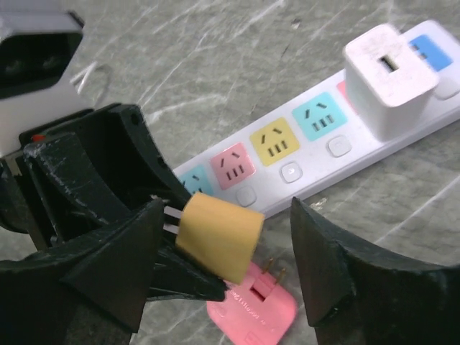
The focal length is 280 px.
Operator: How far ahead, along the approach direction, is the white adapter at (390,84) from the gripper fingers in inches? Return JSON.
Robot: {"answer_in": 2.4}
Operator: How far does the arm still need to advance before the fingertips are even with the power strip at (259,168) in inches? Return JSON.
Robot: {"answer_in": 2.9}
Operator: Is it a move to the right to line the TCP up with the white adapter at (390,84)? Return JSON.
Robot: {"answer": true}
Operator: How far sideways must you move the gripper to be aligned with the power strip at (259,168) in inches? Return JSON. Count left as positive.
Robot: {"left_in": -1.0}
